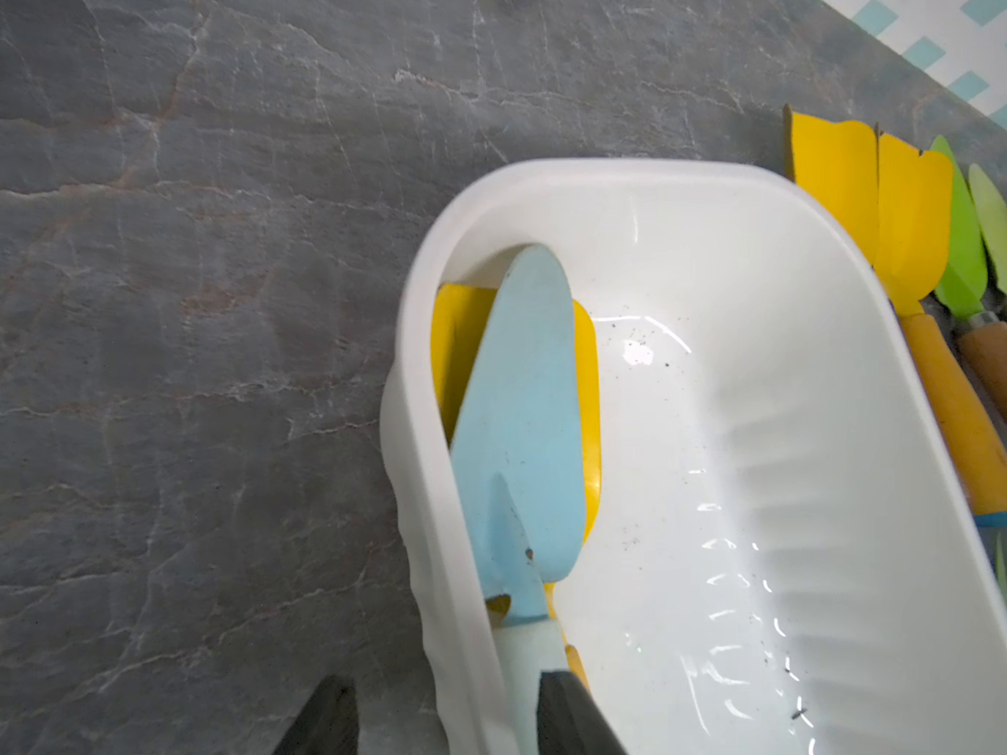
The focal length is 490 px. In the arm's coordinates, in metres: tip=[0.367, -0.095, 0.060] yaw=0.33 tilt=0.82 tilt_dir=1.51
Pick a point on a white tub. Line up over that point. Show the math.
White tub: pixel (719, 457)
Spot straight below the gripper: (435, 708)
Gap right in the picture ≈ 0.141 m
Gap up in the picture ≈ 0.066 m
Picture right, in the arm's axes = (cos(yaw), sin(yaw)) = (cos(0.33), sin(0.33)) = (0.946, 0.324)
Picture up, in the arm's axes = (-sin(yaw), cos(yaw)) = (-0.324, 0.946)
Move = gap right × picture right + gap up × picture up = 0.141 × (0.946, 0.324) + 0.066 × (-0.324, 0.946) = (0.112, 0.108) m
Target = tip + move = (0.367, -0.095) + (0.112, 0.108) = (0.479, 0.013) m
Distance to move = √(0.112² + 0.108²) = 0.156 m
Lined up before moving (within 0.02 m)? 0.156 ≥ 0.02, so no
